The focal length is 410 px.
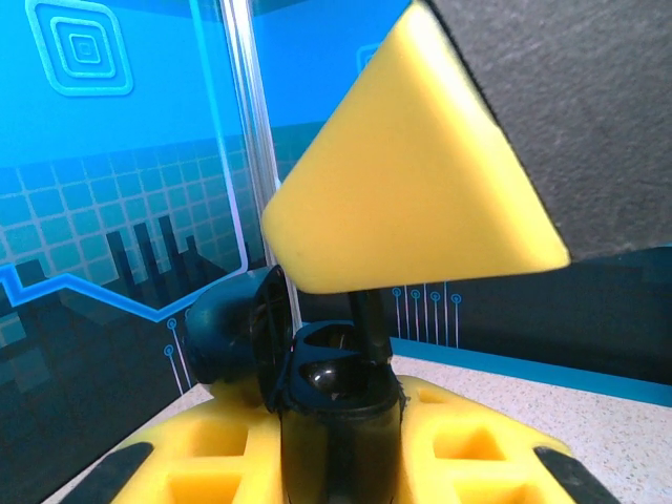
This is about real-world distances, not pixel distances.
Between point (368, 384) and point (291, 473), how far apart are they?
0.018 meters

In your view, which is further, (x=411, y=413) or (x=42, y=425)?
(x=42, y=425)

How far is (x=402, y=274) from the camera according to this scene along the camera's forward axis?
0.179ft

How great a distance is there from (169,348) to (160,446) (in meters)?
0.662

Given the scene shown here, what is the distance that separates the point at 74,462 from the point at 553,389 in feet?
2.202

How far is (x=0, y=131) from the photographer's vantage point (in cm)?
45.7

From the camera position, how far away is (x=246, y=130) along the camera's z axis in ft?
2.516

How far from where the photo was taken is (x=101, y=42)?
0.545 m

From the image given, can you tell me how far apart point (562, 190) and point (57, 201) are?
600mm

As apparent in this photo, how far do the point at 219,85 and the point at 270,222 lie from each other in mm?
743

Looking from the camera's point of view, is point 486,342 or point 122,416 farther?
point 486,342

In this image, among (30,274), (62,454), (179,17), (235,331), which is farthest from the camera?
(179,17)

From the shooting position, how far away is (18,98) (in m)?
0.470

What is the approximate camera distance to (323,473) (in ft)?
0.201

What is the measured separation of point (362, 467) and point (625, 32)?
65mm

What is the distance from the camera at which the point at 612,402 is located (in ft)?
1.788

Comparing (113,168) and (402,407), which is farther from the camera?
(113,168)

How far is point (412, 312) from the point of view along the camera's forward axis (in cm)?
75.8

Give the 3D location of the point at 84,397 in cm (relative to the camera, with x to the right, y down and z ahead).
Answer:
(-34.1, 19.8, 54.8)

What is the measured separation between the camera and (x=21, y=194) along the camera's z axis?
0.477 m

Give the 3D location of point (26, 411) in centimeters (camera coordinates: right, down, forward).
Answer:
(-37.5, 19.4, 49.1)

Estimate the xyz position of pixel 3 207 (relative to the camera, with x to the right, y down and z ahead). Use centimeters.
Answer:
(-38.0, -5.0, 46.3)

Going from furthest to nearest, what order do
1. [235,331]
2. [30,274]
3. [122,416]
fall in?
[122,416], [30,274], [235,331]
